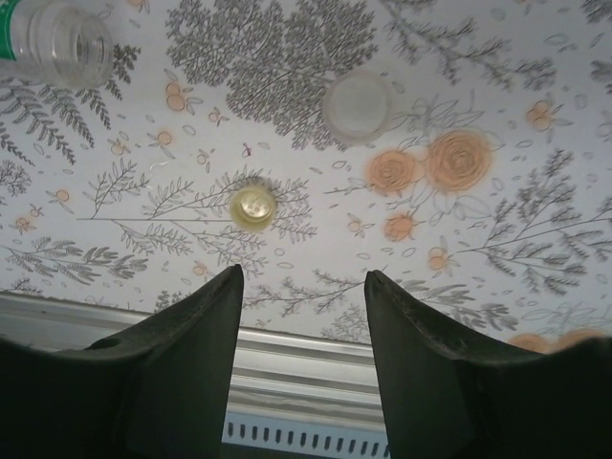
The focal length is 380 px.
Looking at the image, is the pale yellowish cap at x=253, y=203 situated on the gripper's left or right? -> From what I can see, left.
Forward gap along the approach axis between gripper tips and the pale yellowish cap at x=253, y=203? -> 9.5 centimetres more.
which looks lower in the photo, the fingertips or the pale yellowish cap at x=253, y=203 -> The fingertips are lower in the photo.
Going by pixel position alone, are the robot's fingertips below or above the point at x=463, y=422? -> In the photo, the robot's fingertips are above the point at x=463, y=422.
